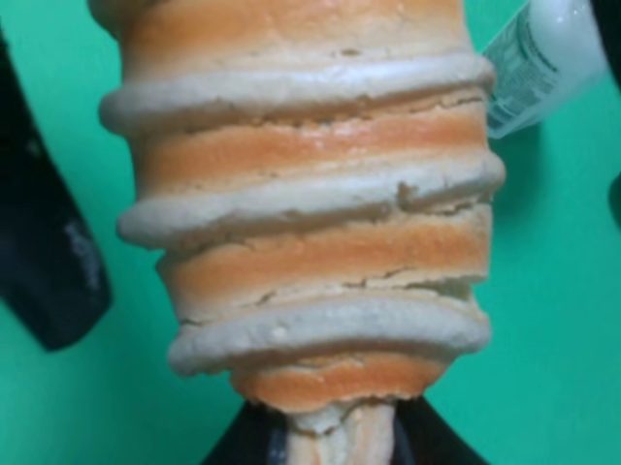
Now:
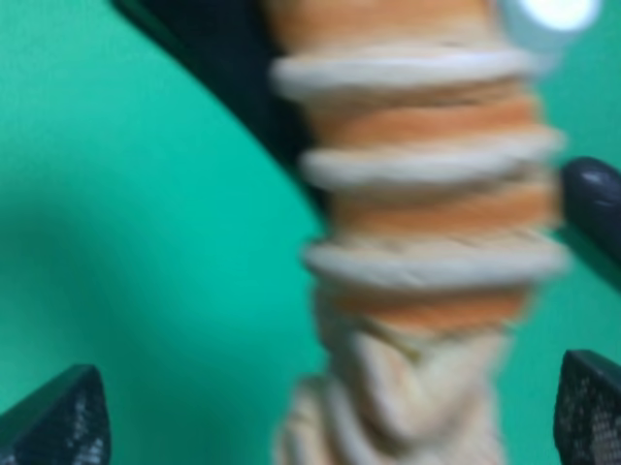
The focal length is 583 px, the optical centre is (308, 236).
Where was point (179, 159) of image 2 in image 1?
hidden
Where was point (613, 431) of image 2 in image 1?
on the gripper
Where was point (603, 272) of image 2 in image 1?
out of view
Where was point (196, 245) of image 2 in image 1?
hidden
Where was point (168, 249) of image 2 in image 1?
hidden
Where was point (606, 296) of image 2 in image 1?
out of view
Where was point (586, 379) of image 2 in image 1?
on the gripper
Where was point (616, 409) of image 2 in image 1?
on the gripper
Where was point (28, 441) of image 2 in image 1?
on the gripper
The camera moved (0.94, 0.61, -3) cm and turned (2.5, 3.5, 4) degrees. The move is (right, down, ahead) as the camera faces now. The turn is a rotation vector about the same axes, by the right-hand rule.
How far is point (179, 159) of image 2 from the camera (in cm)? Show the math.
In image 1: hidden, so can't triangulate
Depth ≈ 36.6 cm
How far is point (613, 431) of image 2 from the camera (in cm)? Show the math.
In image 1: it moves with the camera, so can't triangulate
Depth ≈ 10.3 cm
